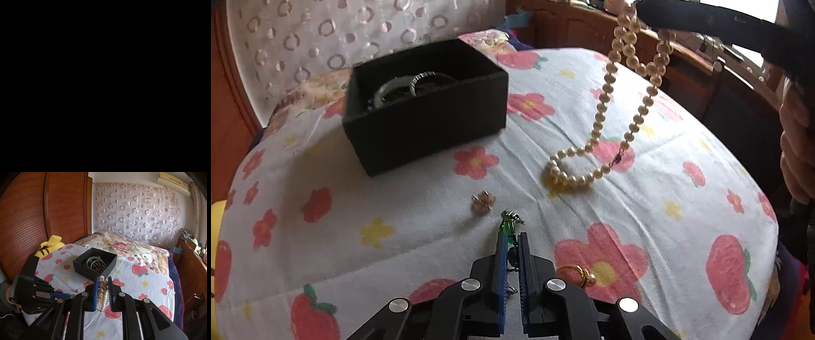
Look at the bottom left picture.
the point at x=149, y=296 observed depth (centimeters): 22
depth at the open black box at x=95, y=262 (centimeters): 34
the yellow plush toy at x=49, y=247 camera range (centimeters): 66
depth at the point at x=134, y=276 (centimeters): 30
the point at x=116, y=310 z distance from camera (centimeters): 6
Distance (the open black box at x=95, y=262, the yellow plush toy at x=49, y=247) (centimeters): 61
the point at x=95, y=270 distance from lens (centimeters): 31
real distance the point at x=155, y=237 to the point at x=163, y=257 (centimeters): 102
